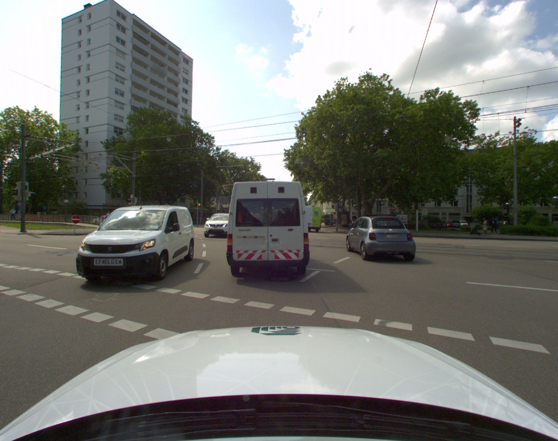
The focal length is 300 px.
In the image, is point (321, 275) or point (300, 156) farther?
point (300, 156)

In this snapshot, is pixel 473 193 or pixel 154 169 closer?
pixel 154 169

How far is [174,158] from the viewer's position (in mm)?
52469

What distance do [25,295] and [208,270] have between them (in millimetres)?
3844

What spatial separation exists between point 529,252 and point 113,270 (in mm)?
15385

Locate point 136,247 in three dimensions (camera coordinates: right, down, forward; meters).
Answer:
(-3.22, 0.59, 6.65)

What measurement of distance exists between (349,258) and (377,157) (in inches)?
979

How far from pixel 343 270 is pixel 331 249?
4.78 m

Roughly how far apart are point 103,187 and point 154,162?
18.4 meters

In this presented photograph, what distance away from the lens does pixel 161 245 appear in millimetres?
7002

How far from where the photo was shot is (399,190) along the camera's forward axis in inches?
1669

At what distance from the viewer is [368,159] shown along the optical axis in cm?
3274

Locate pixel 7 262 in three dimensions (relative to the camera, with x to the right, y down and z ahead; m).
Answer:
(-8.97, 1.37, 9.61)

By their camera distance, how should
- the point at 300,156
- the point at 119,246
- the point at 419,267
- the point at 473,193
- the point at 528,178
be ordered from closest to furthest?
1. the point at 119,246
2. the point at 419,267
3. the point at 300,156
4. the point at 528,178
5. the point at 473,193

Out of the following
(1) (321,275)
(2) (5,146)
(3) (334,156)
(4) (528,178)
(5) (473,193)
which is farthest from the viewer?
(5) (473,193)

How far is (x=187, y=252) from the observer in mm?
9229

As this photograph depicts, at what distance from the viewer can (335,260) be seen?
9.79 metres

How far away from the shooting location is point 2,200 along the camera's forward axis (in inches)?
2444

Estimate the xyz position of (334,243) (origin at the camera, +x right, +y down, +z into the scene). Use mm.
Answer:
(2898, 1200, 15717)

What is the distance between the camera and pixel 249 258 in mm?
6894

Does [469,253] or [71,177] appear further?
[71,177]

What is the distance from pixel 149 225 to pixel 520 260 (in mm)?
12227

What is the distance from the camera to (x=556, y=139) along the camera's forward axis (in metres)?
50.9
